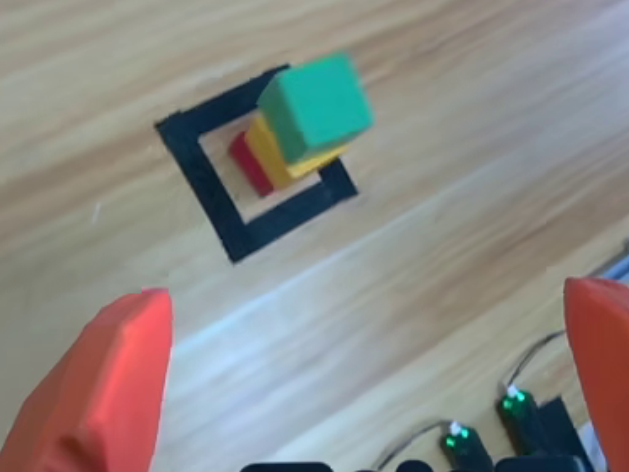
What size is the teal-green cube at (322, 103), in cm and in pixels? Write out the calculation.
Real size: about 5.0 cm
Opposite edges: (271, 124), (362, 88)
Size in pixels = sqrt((362 - 271)^2 + (124 - 88)^2) = 98 px
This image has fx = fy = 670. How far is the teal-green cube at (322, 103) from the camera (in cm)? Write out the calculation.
Distance = focal length * real size / size in pixels = 670 * 5.0 / 98 = 34.2 cm
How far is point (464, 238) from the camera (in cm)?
48.4
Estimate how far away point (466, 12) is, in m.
0.50
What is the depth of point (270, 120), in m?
0.35
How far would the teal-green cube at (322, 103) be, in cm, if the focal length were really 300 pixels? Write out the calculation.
Distance = focal length * real size / size in pixels = 300 * 5.0 / 98 = 15.3 cm
